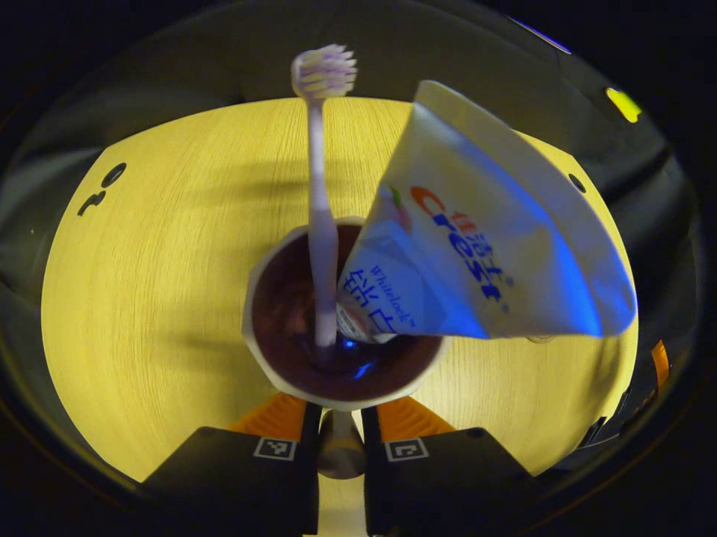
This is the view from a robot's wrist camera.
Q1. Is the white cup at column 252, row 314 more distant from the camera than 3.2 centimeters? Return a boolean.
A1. true

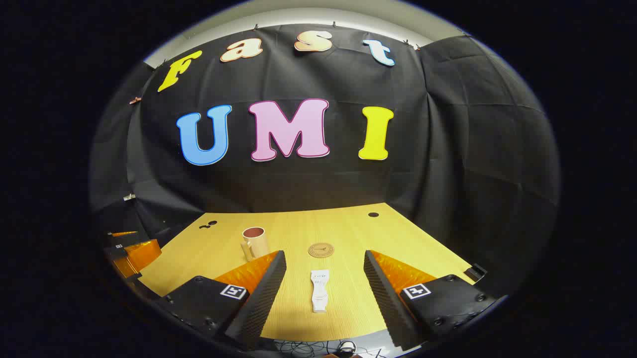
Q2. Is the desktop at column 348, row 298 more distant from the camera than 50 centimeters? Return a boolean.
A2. false

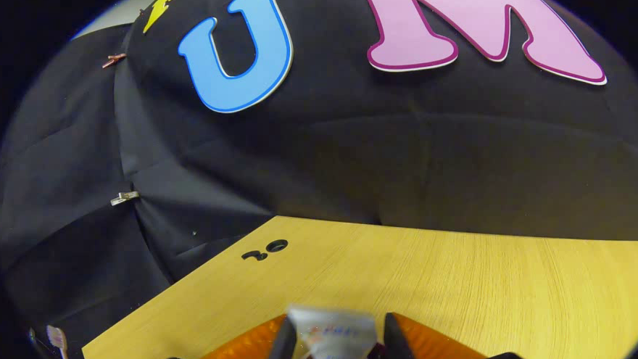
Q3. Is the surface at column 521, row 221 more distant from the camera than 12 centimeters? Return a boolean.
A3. true

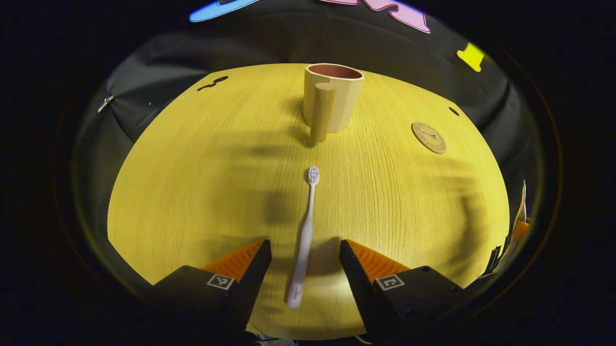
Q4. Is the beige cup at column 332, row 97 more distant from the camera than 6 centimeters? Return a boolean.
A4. true

